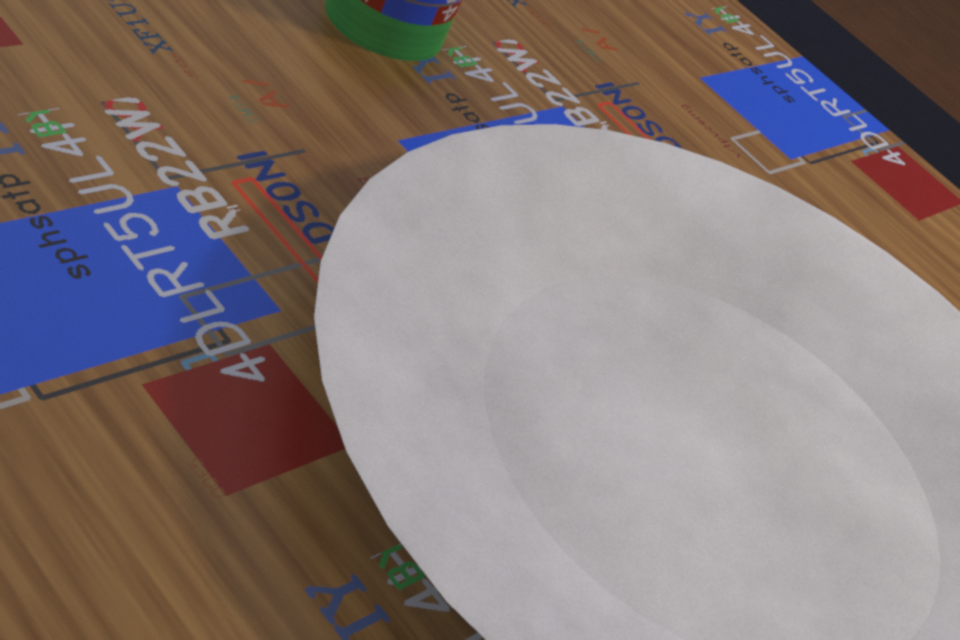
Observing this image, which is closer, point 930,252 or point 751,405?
point 751,405

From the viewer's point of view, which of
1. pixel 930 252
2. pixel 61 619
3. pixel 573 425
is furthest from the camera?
pixel 930 252

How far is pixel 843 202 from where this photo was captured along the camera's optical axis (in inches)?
20.96

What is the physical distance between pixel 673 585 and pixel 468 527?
0.194 feet

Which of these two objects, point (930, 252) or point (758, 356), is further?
point (930, 252)

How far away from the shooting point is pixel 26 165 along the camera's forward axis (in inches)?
14.77

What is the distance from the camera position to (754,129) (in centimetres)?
54.7

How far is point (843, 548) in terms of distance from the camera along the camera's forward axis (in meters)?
0.383

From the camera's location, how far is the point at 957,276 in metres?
0.525

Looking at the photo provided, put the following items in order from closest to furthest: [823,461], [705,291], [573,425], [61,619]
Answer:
[61,619] → [573,425] → [823,461] → [705,291]

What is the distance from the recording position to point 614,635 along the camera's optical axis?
1.059 ft

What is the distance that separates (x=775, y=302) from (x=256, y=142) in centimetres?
17.1

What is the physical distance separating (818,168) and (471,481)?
262 mm

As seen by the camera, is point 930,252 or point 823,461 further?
point 930,252

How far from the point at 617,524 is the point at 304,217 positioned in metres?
0.127

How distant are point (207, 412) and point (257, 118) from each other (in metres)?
0.124

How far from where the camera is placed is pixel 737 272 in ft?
1.490

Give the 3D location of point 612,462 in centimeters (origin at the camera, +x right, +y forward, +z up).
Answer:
(3.5, 37.3, -3.8)

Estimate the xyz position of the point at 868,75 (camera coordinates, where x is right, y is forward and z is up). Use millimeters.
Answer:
(530, 1926, 334)

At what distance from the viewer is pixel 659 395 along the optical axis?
400 mm

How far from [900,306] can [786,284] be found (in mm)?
39

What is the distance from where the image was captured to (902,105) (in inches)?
74.71

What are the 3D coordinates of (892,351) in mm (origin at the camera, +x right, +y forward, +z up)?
(132, 450, -10)
